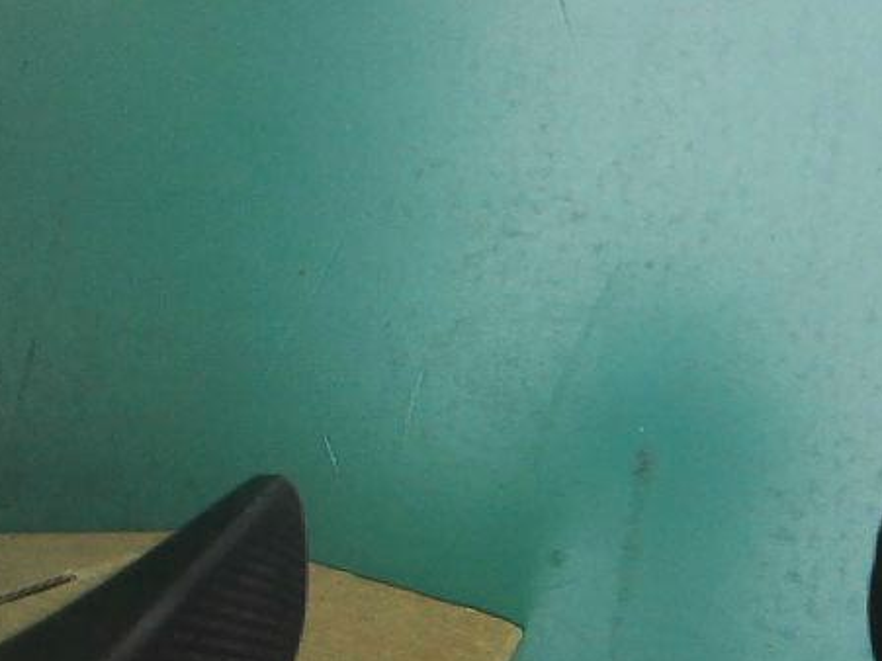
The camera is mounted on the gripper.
Which side would I find the teal-green cover at (738, 165) on relative to my fingers, left or right? For the teal-green cover at (738, 165), it's right.
Estimate the camera's range to the teal-green cover at (738, 165). Roughly 28.7 cm from the viewpoint.
